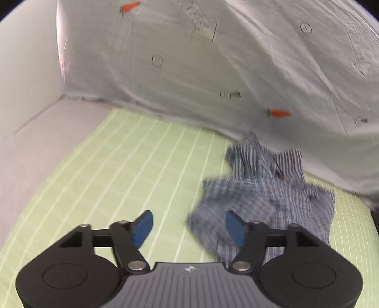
The grey printed sheet @ (212, 59) and point (214, 167) are 0.243 m apart.
The direct distance between point (177, 125) and point (152, 84) works out to 0.130 m.
The distance from the camera to point (214, 167) comes out to 0.383 m.
In camera coordinates, the grey printed sheet @ (212, 59) has a depth of 0.335 m.
